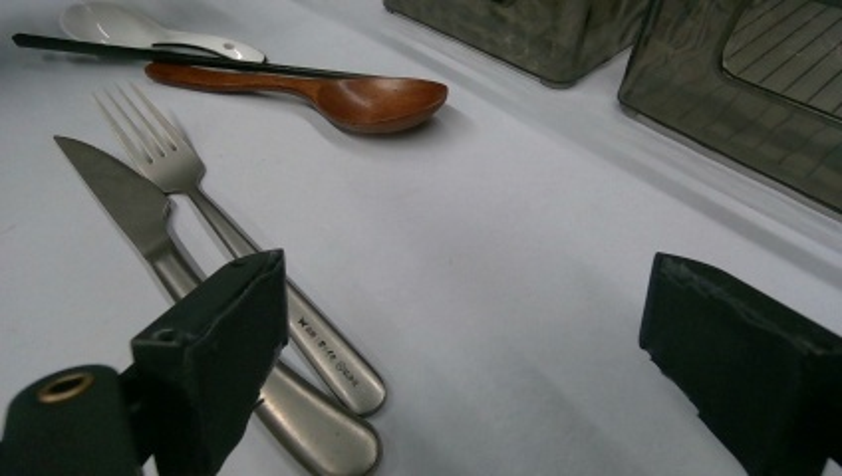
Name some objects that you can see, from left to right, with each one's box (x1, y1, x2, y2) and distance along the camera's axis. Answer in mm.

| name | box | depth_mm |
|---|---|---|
| silver metal knife | [54, 137, 381, 476] | 116 |
| white spoon | [60, 2, 266, 61] | 267 |
| silver metal fork | [95, 85, 385, 416] | 204 |
| brown wooden spoon | [145, 63, 449, 133] | 196 |
| transparent gray plastic bin | [620, 0, 842, 218] | 167 |

